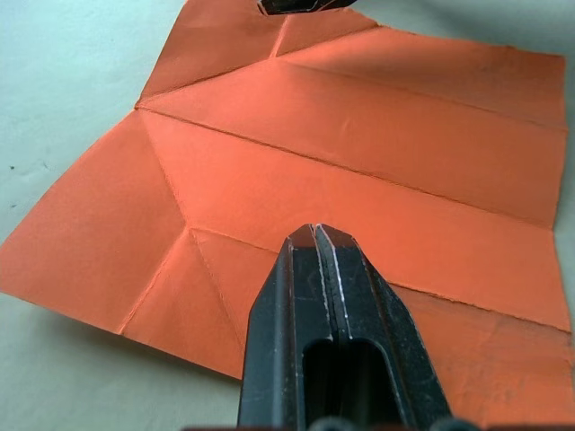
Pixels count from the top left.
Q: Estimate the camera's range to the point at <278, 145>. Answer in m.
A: Maybe 0.126 meters.
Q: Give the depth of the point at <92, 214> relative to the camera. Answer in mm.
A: About 102 millimeters.
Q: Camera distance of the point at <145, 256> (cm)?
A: Approximately 9.7 centimeters.
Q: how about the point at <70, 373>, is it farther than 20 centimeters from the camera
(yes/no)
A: no
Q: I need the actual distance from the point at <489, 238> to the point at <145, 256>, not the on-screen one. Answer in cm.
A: Roughly 10.4 centimeters in a straight line.
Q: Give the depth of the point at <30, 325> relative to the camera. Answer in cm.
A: It's 8.9 centimeters away.
